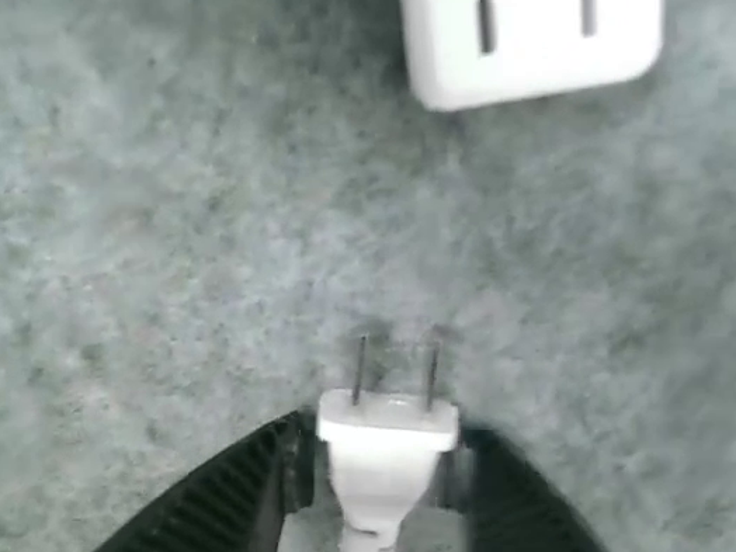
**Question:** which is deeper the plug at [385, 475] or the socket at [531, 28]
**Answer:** The plug

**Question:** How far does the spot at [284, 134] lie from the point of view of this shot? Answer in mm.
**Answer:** Approx. 100 millimeters

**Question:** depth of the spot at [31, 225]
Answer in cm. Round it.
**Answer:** Approx. 11 centimeters

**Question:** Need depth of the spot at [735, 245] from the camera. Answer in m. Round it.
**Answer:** Approx. 0.10 meters

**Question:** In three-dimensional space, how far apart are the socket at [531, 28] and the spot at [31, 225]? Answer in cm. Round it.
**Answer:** Approx. 9 centimeters

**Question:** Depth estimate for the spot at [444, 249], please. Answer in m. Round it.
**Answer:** Approx. 0.11 meters

